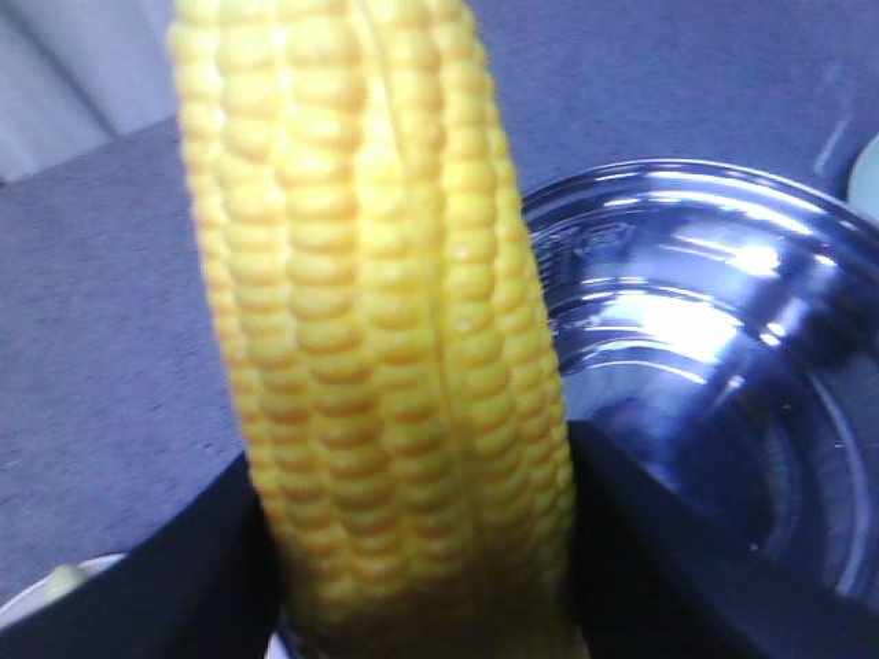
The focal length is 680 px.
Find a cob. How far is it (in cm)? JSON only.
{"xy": [377, 301], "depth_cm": 7.8}
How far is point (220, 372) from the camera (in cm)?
43.1
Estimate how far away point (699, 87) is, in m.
0.507
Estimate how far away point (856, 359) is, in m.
0.305
